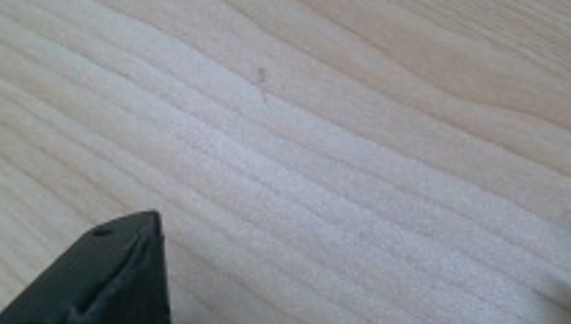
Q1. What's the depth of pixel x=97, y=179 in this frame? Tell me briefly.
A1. 12.1 cm or so.

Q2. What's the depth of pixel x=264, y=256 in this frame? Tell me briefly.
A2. 11.1 cm or so.

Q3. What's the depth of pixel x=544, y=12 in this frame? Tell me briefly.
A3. 14.0 cm or so.

